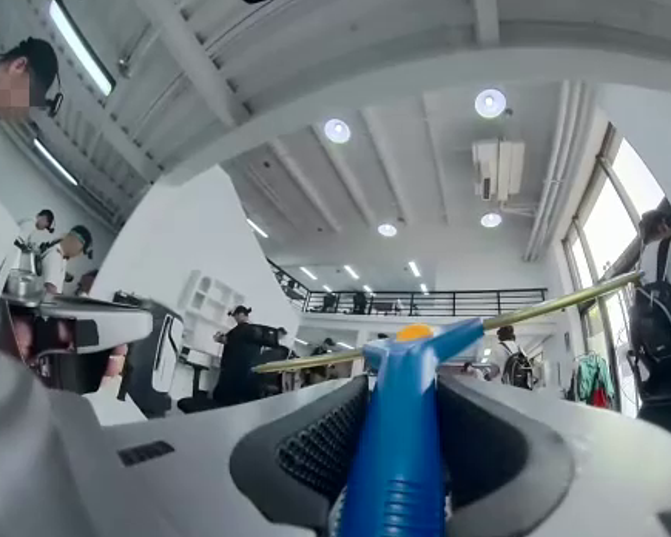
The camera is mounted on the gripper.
From the viewpoint of this photo, the spot at pixel (247, 327) is 2.13 m away.
The spot at pixel (495, 64) lies at roughly 0.82 m from the camera.
Between the spot at pixel (375, 125) and the spot at pixel (495, 64), the distance is 4.97 m.
The camera depth at the spot at pixel (261, 202) is 8.42 m.
